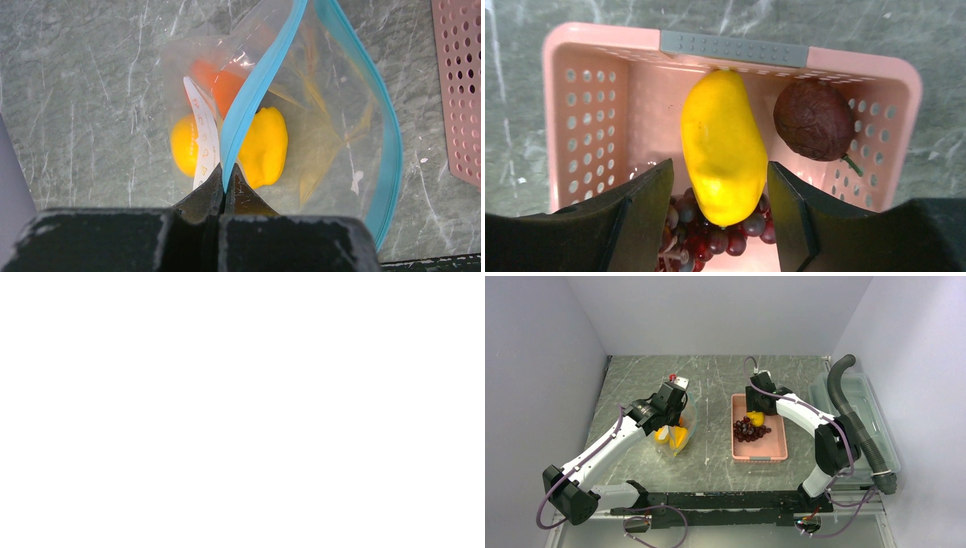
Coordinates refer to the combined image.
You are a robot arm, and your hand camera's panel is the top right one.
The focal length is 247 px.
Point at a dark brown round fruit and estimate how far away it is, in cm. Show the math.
Position in the image: (814, 119)
Edges: (775, 106), (856, 133)
Size in the image = √((856 - 775)² + (133 - 106)²) = 85 px
Physical size ≈ 6.0 cm
Depth = focal length · physical size / size in the image = 247 · 6.0 / 85 = 17.4 cm
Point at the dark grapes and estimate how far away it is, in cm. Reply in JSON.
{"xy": [712, 235], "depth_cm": 20.1}
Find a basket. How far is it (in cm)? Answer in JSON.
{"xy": [598, 39], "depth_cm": 13.1}
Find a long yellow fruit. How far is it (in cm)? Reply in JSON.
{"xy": [723, 142], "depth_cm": 15.6}
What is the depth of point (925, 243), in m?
0.034
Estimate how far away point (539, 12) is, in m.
0.208
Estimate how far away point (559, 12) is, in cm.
20.7
